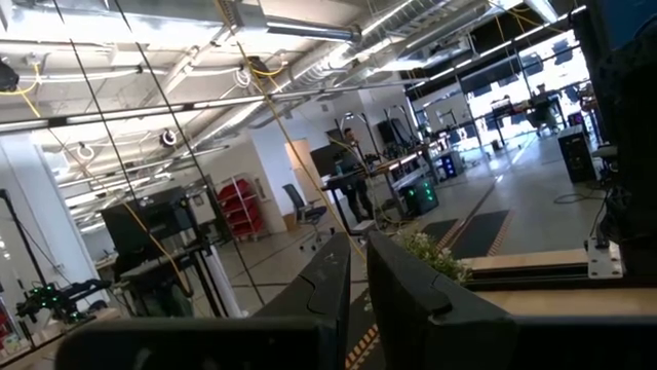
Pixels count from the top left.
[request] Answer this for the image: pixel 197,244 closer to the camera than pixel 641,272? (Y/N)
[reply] N
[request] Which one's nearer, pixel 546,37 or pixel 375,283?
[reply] pixel 375,283
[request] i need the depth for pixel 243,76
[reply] 16.0 feet
